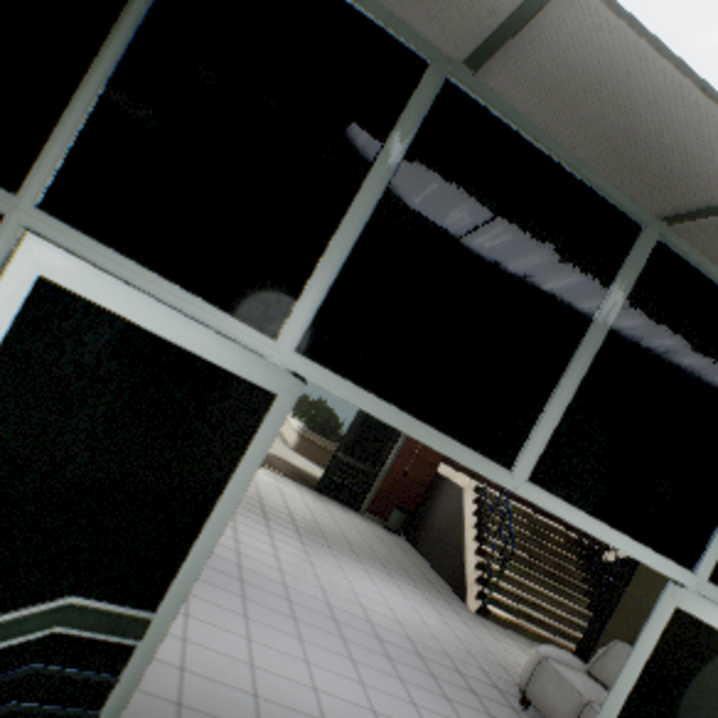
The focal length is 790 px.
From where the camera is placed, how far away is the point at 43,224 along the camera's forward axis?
2.89 meters

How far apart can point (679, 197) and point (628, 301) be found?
19.6 inches

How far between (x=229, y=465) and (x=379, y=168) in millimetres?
1227

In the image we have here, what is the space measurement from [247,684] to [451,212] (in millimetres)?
3630

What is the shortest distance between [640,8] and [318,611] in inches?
265

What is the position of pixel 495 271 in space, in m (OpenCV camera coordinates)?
(0.57, -0.34, 3.17)

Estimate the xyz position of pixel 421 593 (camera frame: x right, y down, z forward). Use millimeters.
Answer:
(962, 3472, 11221)

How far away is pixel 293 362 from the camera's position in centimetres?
303

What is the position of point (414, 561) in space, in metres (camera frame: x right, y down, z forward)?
(1.05, 3.67, 13.79)

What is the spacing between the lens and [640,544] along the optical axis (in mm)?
3304

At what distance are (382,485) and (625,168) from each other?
1393cm

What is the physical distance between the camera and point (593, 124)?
286cm

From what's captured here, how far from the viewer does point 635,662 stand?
3.33 metres

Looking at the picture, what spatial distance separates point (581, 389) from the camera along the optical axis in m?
3.26

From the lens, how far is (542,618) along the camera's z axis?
12.2 meters

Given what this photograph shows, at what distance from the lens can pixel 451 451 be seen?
3.14 m

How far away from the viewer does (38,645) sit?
2793mm

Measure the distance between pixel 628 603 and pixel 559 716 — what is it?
1.89 metres
